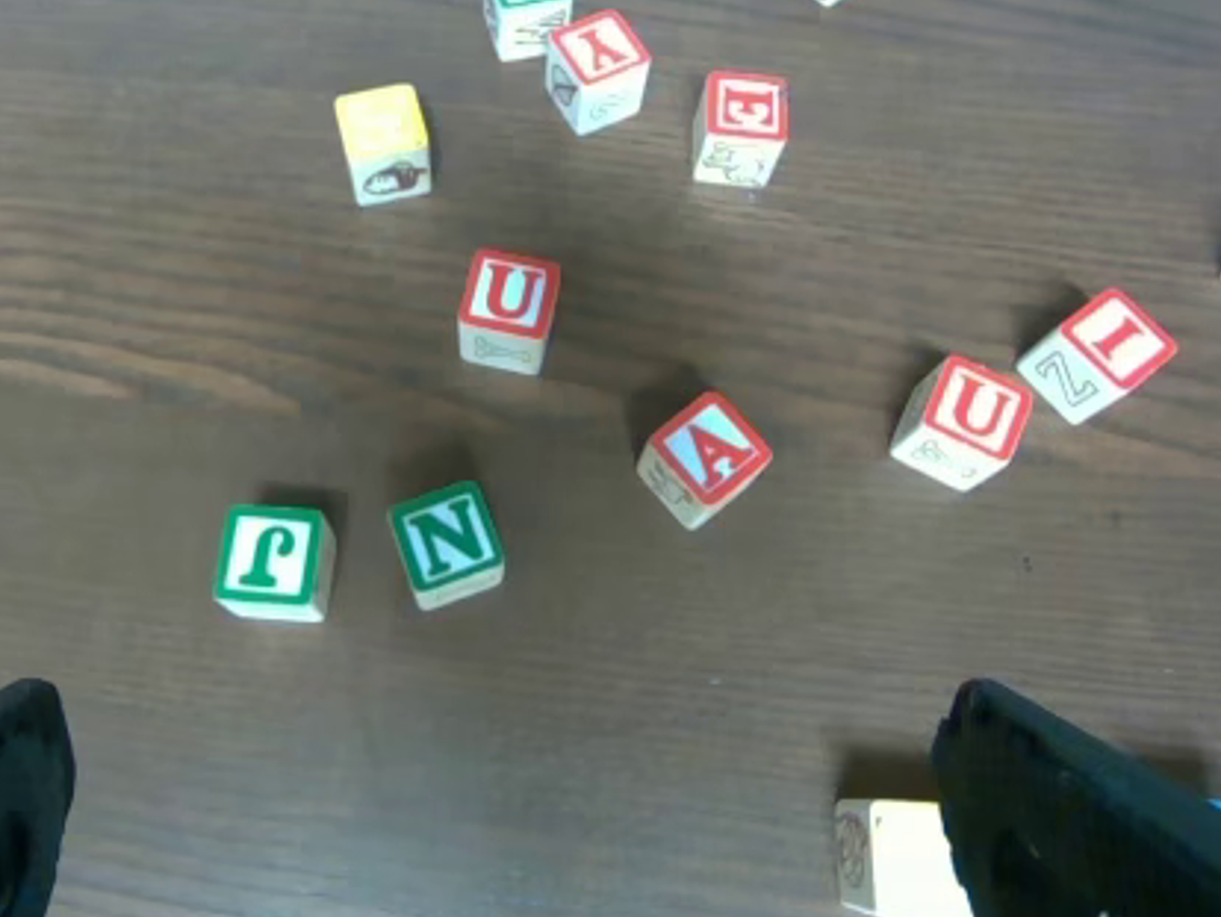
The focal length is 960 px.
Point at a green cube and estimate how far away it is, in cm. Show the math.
Pixel: (275, 541)
Edges: (220, 558), (332, 567)
Size in the image = sqrt((332 - 220)^2 + (567 - 558)^2) = 112 px
Actual size: about 3.4 cm
Depth = focal length * actual size / size in the image = 960 * 3.4 / 112 = 29.1 cm
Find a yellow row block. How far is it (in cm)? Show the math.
Pixel: (381, 119)
Edges: (339, 130), (420, 114)
Size in the image = sqrt((420 - 339)^2 + (130 - 114)^2) = 83 px
Actual size: about 3.0 cm
Depth = focal length * actual size / size in the image = 960 * 3.0 / 83 = 34.7 cm
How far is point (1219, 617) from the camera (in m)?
0.317
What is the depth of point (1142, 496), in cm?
33.3
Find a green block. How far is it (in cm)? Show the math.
Pixel: (446, 541)
Edges: (432, 494), (465, 592)
Size in the image = sqrt((465 - 432)^2 + (592 - 494)^2) = 103 px
Actual size: about 3.2 cm
Depth = focal length * actual size / size in the image = 960 * 3.2 / 103 = 29.8 cm
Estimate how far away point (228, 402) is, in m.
0.343
